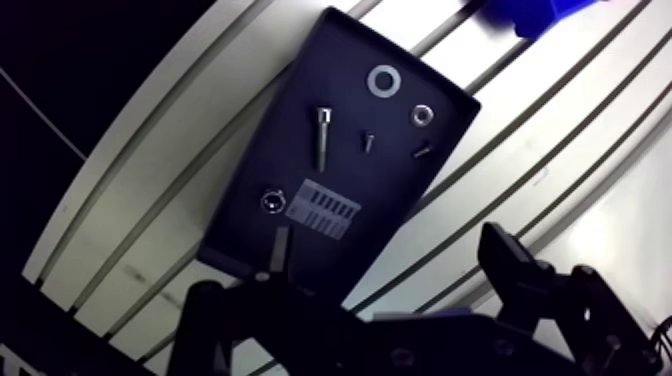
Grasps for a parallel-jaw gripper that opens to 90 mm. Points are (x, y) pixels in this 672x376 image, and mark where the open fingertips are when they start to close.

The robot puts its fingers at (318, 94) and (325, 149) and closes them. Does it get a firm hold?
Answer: No

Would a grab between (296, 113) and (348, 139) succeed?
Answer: Yes

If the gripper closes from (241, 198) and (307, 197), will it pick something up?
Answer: Yes

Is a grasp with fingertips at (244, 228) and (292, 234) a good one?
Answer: No

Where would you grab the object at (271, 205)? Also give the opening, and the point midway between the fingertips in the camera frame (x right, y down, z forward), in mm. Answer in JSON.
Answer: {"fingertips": [[249, 193], [299, 201]], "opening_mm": 39, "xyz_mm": [-36, 4, 291]}

